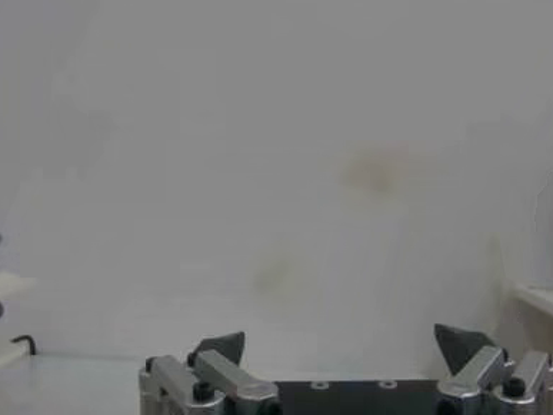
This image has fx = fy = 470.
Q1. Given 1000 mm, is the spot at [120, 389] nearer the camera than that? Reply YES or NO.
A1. YES.

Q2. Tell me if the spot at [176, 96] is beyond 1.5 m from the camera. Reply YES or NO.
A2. NO.

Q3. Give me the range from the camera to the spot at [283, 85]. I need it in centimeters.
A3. I'd estimate 73.5 cm.

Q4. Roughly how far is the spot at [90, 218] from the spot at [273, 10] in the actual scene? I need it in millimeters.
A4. I get 426 mm.

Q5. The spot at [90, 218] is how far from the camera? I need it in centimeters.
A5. The camera is 76.0 cm from the spot at [90, 218].

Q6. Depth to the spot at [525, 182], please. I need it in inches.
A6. It's roughly 28.7 in from the lens.

